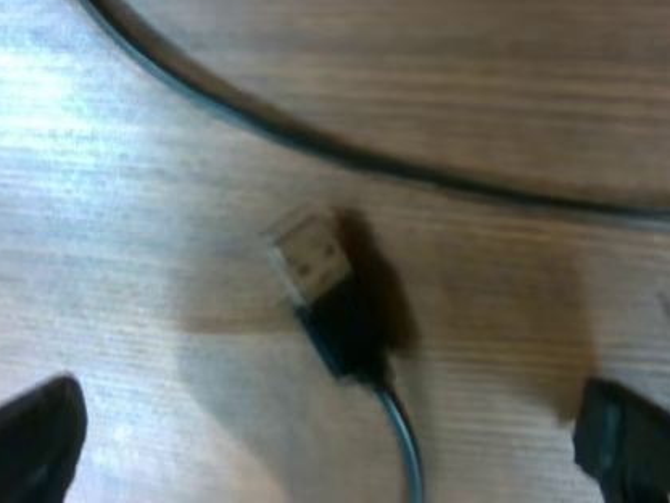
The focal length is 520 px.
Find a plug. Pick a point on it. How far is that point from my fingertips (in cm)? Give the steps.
Where the fingertips would meet: at (338, 403), depth ≈ 9.5 cm
Plug: at (306, 252), depth ≈ 9.9 cm
Ahead = object depth - fingertip depth = 9.9 - 9.5 = 0.4 cm
Right of the fingertips ≈ -0.6 cm
Down from the fingertips ≈ -2.7 cm
Distance = √(ahead² + right² + down²) = √(0.4² + (-0.6)² + (-2.7)²) = 2.8 cm
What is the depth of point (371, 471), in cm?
11.0
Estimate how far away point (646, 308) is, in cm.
9.4
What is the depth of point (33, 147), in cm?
10.7
